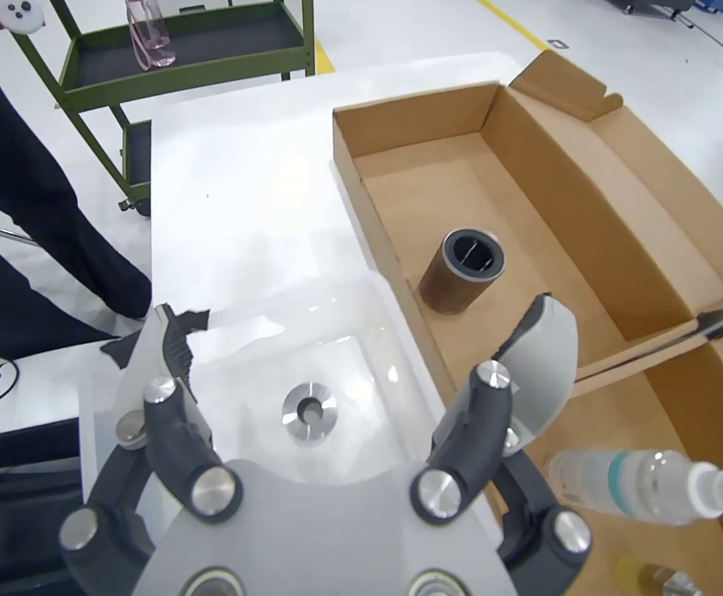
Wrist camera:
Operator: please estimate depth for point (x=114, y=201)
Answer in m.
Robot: Around 1.13m.
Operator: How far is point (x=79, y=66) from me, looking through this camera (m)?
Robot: 0.74m.
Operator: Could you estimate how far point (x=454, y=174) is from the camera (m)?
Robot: It's 0.37m away.
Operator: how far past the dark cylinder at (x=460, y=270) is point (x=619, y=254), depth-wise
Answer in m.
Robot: 0.05m, approximately.
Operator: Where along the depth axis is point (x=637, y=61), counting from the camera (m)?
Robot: 1.87m.
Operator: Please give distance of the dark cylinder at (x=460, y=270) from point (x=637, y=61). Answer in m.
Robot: Somewhere around 2.86m.
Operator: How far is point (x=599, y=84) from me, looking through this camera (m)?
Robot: That's 0.39m.
